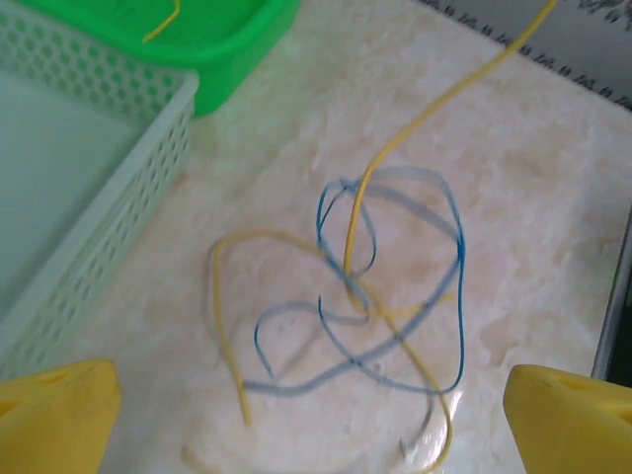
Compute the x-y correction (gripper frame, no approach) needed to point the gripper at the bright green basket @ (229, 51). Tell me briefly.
Go 2.3 in left and 2.8 in up.

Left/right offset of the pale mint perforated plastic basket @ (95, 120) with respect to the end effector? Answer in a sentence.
The lateral shift required before the jaws line up with the pale mint perforated plastic basket @ (95, 120) is 7.4 in left.

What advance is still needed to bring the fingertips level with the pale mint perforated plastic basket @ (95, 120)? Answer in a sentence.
Ignoring sideways offset, the pale mint perforated plastic basket @ (95, 120) is ahead of the fingertips along the gripper's axis by 10.7 in.

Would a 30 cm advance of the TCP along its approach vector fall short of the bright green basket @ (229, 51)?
No

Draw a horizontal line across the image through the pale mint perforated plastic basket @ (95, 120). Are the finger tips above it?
No.

